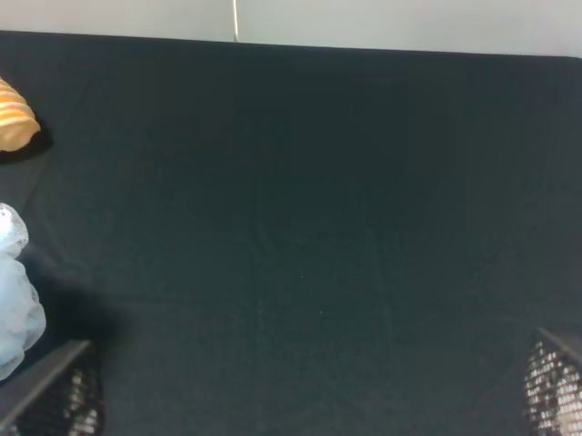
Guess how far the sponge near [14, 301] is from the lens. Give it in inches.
13.5
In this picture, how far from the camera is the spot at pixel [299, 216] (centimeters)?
46.6
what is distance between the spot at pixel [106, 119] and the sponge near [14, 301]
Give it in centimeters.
23.5
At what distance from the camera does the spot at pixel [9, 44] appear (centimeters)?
59.2
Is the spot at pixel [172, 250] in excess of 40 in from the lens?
no
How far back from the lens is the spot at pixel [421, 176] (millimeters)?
506
